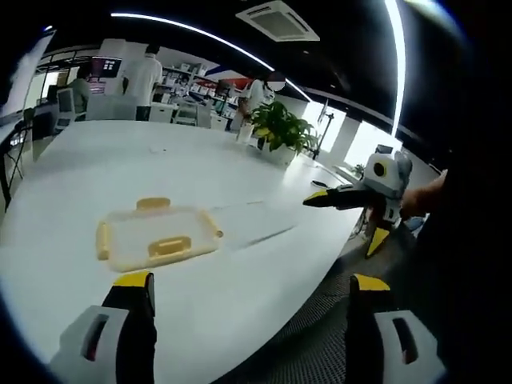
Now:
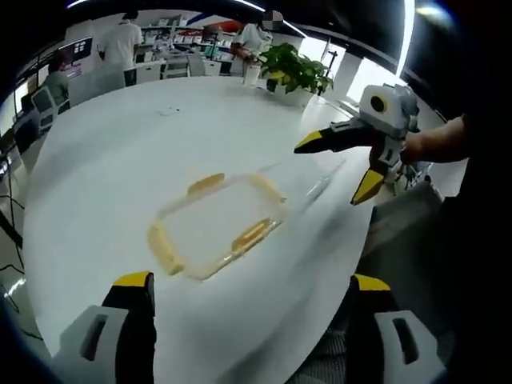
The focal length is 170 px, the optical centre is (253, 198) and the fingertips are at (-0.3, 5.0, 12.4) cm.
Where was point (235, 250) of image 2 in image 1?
[152, 256]
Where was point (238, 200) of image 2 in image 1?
[177, 225]
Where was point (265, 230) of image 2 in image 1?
[187, 250]
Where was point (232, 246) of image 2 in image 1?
[148, 251]
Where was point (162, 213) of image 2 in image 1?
[113, 215]
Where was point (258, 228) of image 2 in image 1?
[175, 243]
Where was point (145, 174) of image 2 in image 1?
[116, 188]
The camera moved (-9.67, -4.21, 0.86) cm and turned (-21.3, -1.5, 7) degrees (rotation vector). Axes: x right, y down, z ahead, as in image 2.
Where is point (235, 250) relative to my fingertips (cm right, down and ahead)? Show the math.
Match in image 1: (152, 256)
Lens distortion: too large to triangulate
Depth ≈ 18.8 cm
Right of the camera ≈ -2.0 cm
Down from the camera ≈ 6.0 cm
From the fingertips = (right, down, depth) - fingertips = (-2.0, 6.0, 18.8) - (-0.3, 5.0, 12.4) = (-1.7, 1.0, 6.4) cm
Would closing now pinch that exact spot? no
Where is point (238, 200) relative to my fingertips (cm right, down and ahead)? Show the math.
Match in image 1: (177, 225)
Lens distortion: too large to triangulate
Depth ≈ 25.8 cm
Right of the camera = (x - centre x) * depth / focal length = (238 - 253) * 25.8 / 170 = -2.3 cm
Down from the camera = (y - centre y) * depth / focal length = (200 - 198) * 25.8 / 170 = 0.3 cm
From the fingertips = (right, down, depth) - fingertips = (-2.3, 0.3, 25.8) - (-0.3, 5.0, 12.4) = (-2.0, -4.7, 13.4) cm
Would closing now pinch that exact spot? no
